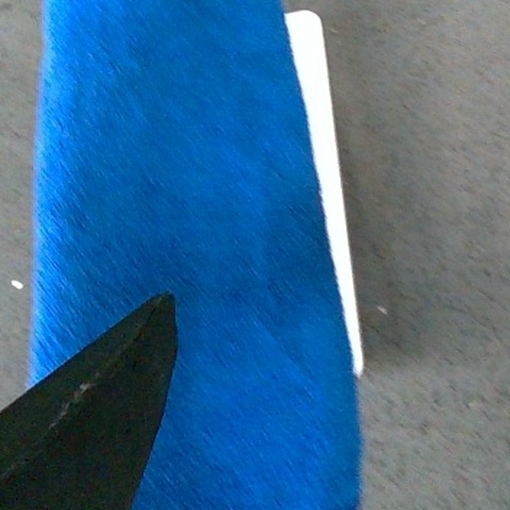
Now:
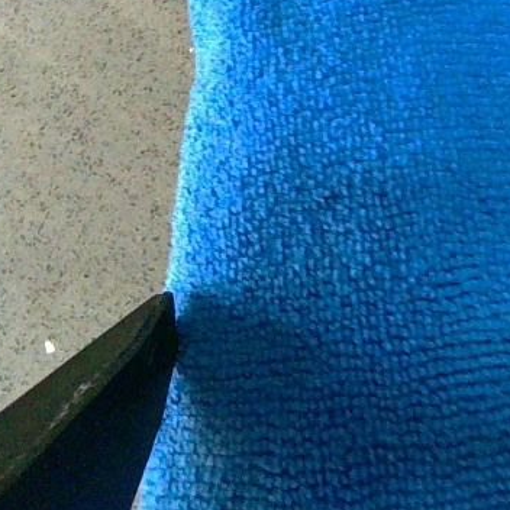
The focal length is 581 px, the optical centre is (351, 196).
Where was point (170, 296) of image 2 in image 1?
on the gripper
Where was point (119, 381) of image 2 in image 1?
on the gripper
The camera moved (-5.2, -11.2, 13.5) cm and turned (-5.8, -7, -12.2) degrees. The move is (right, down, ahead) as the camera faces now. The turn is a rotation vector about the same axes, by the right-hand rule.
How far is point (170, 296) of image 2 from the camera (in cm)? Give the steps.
Same point in image 1: it moves with the camera, so can't triangulate
Estimated depth ≈ 9.0 cm
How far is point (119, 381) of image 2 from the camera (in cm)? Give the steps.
Same point in image 1: it moves with the camera, so can't triangulate
Estimated depth ≈ 7.8 cm
